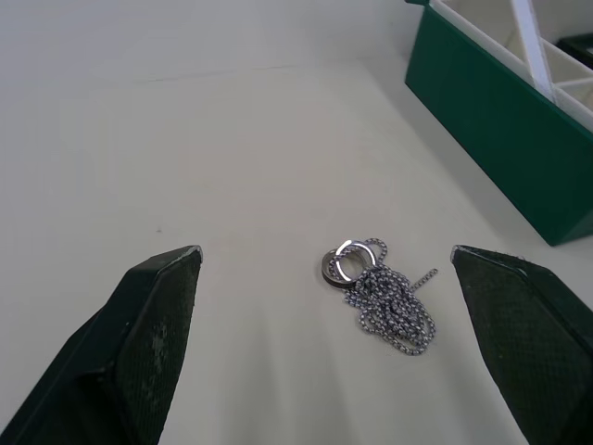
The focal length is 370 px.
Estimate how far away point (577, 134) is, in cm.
16.6
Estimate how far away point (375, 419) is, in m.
0.14
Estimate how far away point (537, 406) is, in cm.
6.7
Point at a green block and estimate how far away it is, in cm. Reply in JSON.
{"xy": [550, 180], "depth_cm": 18.3}
